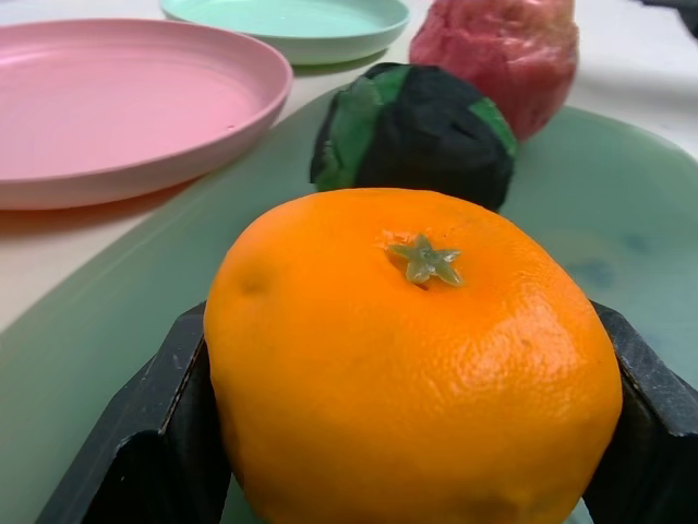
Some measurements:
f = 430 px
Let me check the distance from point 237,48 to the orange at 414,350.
Approximately 25.3 centimetres
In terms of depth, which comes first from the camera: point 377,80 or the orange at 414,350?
The orange at 414,350
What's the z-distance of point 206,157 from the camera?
Approximately 16.3 centimetres
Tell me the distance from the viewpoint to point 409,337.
Approximately 5.8 centimetres
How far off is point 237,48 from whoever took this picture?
Approximately 25.4 centimetres
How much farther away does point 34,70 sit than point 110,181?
Approximately 9.2 centimetres
